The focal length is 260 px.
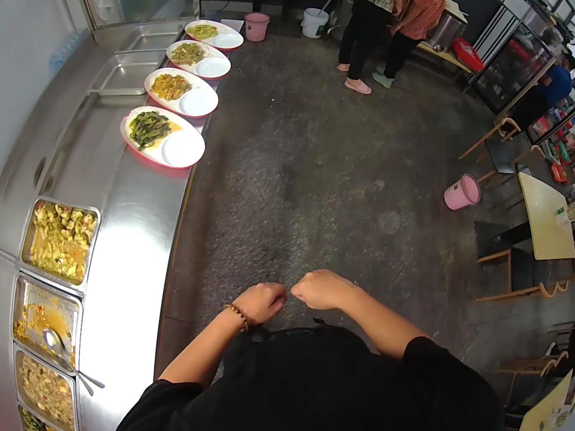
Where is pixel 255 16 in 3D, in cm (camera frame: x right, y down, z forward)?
(-26.8, -187.4, 189.1)

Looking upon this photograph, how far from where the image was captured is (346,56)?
6.373ft

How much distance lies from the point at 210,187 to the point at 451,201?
1795 millimetres

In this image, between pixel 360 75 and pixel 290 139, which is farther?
pixel 360 75

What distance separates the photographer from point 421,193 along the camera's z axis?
1.88 m

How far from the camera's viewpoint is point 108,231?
627 mm

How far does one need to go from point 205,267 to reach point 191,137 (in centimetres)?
87.5

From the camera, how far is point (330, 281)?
1.583 feet

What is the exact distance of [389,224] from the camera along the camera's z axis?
170.0 cm

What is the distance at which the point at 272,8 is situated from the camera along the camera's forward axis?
1974 mm

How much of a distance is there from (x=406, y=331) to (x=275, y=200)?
1.28 meters

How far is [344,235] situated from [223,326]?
129.2cm

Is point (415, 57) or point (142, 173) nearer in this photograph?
point (142, 173)

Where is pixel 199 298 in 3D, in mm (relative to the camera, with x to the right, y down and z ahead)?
(-485, 467, 1339)

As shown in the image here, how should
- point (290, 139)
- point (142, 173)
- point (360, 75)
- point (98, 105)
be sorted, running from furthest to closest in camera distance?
point (360, 75)
point (290, 139)
point (98, 105)
point (142, 173)

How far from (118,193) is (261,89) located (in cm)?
159.7

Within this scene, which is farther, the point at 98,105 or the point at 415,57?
the point at 415,57

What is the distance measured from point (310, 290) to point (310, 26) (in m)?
2.72

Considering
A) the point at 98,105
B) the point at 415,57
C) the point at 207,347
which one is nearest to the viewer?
the point at 207,347

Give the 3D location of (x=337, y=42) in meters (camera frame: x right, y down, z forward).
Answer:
(0.566, -1.835, 2.278)

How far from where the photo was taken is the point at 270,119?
1806 millimetres

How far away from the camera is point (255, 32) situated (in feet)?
6.37

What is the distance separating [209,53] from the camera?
903 mm
